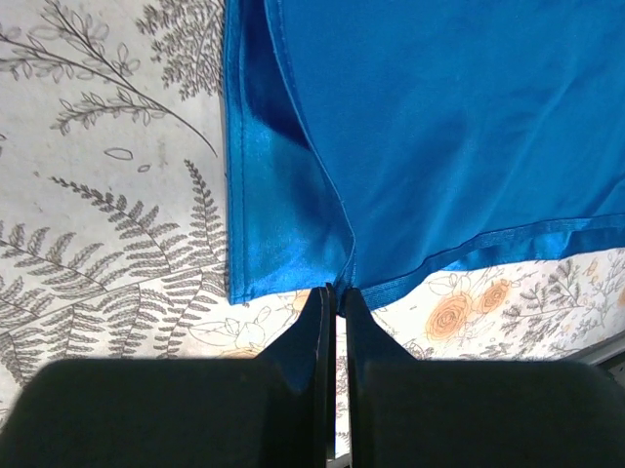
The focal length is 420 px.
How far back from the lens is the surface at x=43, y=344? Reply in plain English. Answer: Roughly 0.17 m.
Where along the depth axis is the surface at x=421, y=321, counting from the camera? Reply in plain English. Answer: The depth is 0.27 m.
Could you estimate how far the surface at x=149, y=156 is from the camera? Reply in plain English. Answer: The camera is 0.16 m from the surface at x=149, y=156.
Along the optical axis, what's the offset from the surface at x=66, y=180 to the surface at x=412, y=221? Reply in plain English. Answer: Around 0.06 m deeper.
